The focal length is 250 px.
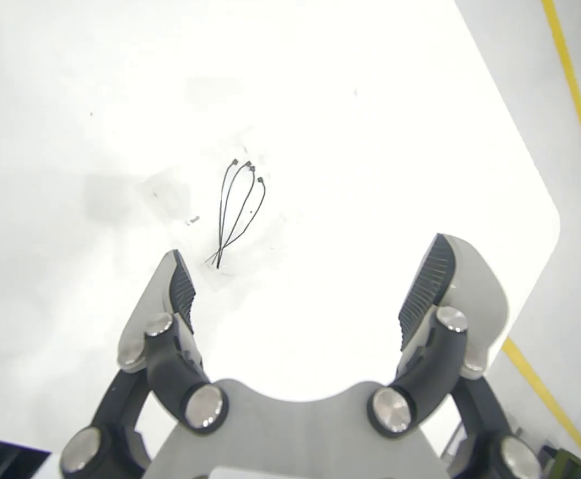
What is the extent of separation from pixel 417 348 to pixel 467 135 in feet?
1.18

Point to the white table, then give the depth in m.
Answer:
(368, 73), 0.252 m

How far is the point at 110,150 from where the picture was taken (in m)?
0.19

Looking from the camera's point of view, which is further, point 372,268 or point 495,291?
point 372,268

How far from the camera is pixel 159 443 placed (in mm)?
237

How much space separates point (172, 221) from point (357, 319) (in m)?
0.23

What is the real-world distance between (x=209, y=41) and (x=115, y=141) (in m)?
0.11

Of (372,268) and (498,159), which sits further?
(498,159)

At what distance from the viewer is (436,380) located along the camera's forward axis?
0.06m

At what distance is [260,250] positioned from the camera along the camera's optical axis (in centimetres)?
24.2

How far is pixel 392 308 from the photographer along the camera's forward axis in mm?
317

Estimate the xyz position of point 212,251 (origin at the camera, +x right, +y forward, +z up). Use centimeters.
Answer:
(-7.0, 22.6, -1.1)

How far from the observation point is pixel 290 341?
270 millimetres

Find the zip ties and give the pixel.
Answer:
(237, 209)

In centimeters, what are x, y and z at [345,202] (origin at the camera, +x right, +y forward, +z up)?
(6.1, 26.7, 4.1)

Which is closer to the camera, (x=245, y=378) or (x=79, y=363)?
(x=79, y=363)

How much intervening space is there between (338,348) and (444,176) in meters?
0.26

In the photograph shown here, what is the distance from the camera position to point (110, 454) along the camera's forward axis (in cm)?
6.5

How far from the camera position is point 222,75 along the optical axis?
0.675 ft
